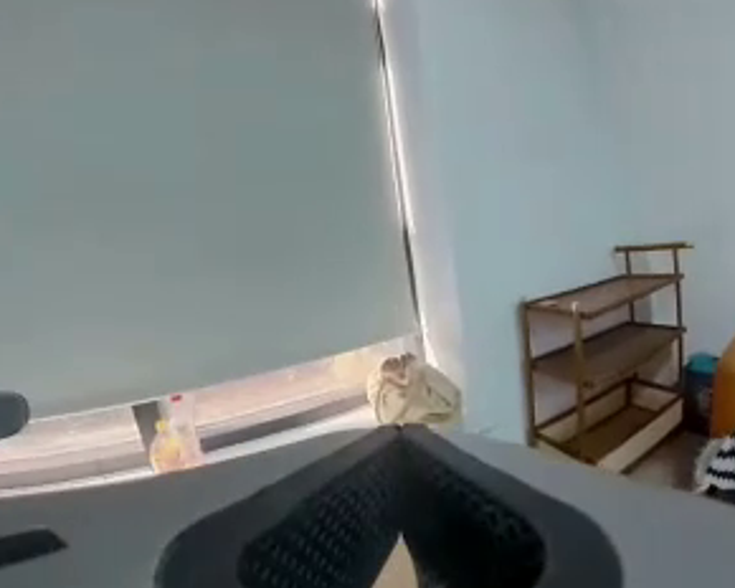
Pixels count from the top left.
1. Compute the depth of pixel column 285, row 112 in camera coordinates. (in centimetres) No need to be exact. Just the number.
109
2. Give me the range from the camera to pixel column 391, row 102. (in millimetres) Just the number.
1241
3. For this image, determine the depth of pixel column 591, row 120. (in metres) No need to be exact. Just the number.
1.45
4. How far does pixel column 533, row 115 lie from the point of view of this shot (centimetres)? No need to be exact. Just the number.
129
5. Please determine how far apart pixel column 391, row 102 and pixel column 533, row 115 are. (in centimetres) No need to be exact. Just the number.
56
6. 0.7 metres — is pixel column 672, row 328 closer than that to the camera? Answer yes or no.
No.
